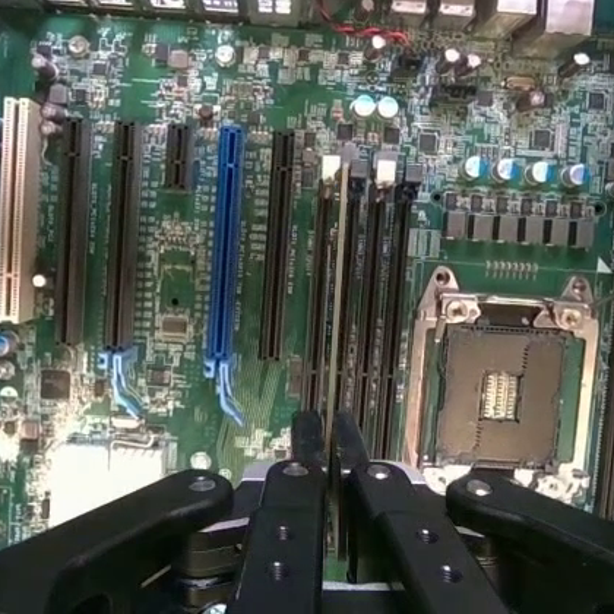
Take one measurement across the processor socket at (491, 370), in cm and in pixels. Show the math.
True size ≈ 7.7 cm
Endpoints: (410, 365), (594, 377)
Size in pixels = √((594 − 410)² + (377 − 365)²) = 184 px
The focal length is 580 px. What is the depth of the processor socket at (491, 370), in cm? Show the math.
Depth = focal length × true size / size in pixels = 580 × 7.7 / 184 = 24.3 cm
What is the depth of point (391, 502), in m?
0.099
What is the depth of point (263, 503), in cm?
9.8
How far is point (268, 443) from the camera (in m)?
0.236
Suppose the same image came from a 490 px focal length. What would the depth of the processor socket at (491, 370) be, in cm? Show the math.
Depth = focal length × true size / size in pixels = 490 × 7.7 / 184 = 20.5 cm
